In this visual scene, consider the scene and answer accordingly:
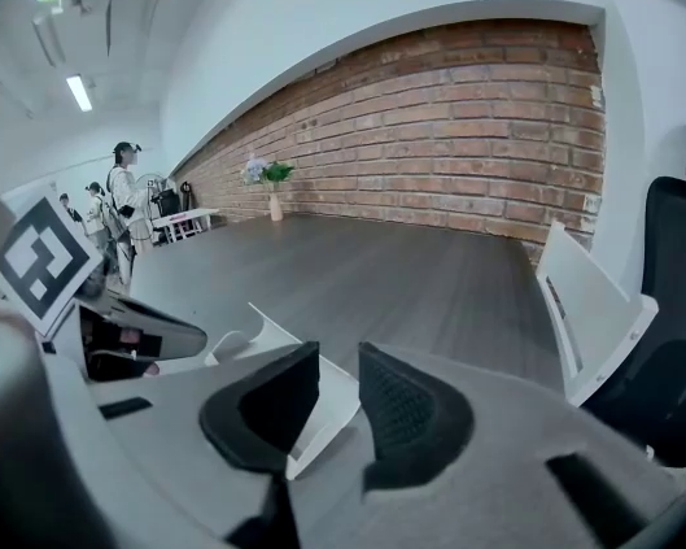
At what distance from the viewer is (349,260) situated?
0.458 m

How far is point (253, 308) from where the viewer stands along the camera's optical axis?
0.313m

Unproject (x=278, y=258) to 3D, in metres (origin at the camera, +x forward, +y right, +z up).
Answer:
(0.489, -0.168, 0.038)

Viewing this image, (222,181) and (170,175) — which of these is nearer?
(222,181)

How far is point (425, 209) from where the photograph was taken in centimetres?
63.7

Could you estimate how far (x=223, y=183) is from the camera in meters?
1.549

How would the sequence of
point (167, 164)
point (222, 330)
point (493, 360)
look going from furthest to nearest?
point (167, 164)
point (222, 330)
point (493, 360)

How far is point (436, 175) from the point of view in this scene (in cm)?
56.4

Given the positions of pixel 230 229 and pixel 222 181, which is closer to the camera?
pixel 230 229

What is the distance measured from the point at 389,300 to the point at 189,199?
349.7cm

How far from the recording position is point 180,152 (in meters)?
1.819

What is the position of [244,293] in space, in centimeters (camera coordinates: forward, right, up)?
(35.2, -18.8, -4.1)

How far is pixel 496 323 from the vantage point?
0.242m

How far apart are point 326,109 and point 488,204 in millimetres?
751

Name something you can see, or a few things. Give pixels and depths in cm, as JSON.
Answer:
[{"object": "case", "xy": [326, 404], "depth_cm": 17.8}]

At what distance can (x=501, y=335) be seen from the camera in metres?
0.224

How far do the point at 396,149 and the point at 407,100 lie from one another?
17.9 cm

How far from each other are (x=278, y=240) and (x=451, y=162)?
62.6 centimetres
